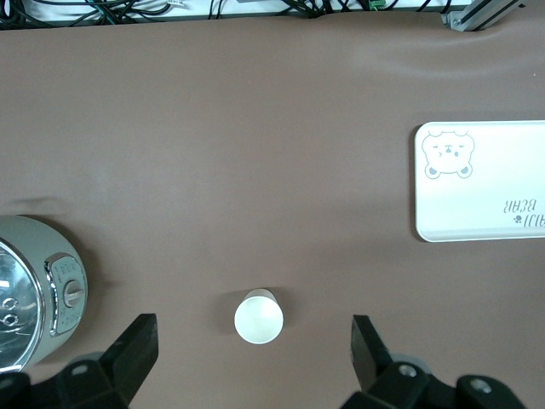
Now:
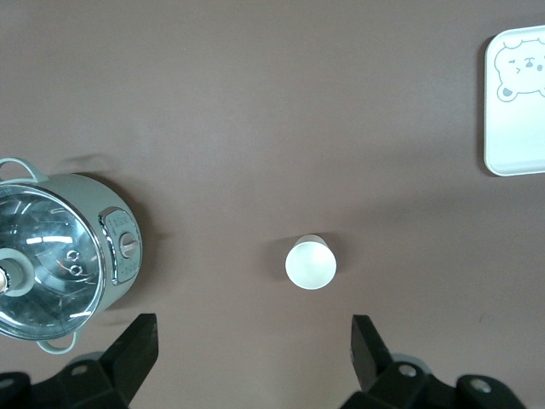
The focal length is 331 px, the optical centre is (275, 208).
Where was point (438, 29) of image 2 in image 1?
[378, 114]
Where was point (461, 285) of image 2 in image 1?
[398, 341]
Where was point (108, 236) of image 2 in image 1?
[52, 283]
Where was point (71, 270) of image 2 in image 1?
[4, 320]
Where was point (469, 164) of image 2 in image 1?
[404, 229]
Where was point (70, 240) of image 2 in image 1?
[7, 285]
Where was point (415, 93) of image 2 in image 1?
[359, 165]
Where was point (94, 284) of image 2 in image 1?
[27, 335]
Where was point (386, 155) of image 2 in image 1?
[332, 217]
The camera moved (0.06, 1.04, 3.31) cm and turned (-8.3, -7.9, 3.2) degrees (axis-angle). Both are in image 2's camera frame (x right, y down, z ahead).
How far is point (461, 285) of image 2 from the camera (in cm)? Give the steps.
In image 1: (398, 341)
Lens distortion: small
With the camera's turn undone = (398, 341) rotated by (8.3, 7.9, -3.2) degrees = (452, 286)
Shift in x = 452 − 461 = -9 px, too small to triangulate
Depth ≈ 57.9 cm
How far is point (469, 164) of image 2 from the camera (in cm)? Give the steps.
In image 1: (404, 229)
Lens distortion: small
With the camera's turn undone = (404, 229) rotated by (8.3, 7.9, -3.2) degrees = (460, 172)
Shift in x = 460 − 469 = -9 px, too small to triangulate
Depth ≈ 54.3 cm
